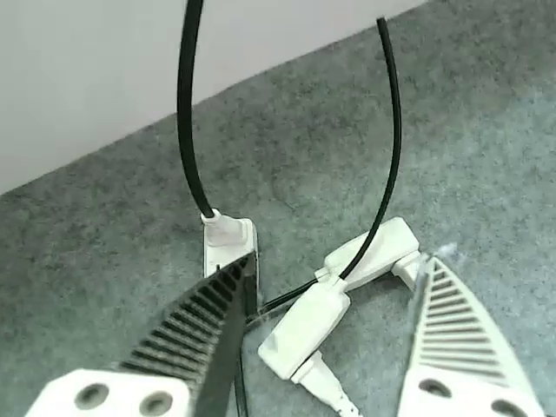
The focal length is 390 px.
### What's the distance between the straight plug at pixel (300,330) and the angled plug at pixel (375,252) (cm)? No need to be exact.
6 cm

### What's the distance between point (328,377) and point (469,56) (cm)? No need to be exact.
25 cm

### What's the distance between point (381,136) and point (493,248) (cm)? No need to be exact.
10 cm

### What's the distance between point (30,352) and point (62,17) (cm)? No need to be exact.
20 cm

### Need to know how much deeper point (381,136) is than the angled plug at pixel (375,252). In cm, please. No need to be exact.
6 cm

